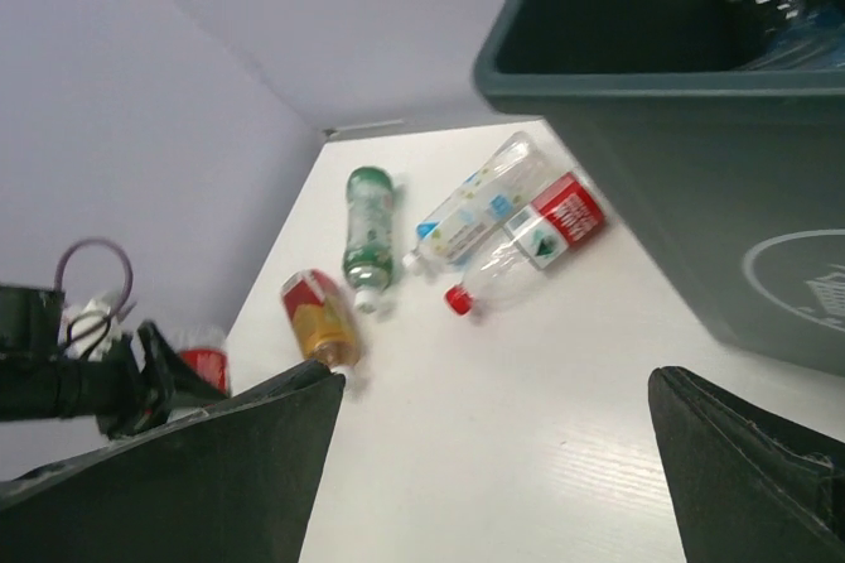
Prompt: Along the camera's depth axis, is the red-capped bottle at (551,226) closer or farther than the bin at (822,195)?
(A) closer
(B) farther
Response: B

Prompt: Given the bin at (822,195), is the red-capped bottle left or right of it in the image?
(A) left
(B) right
Response: A

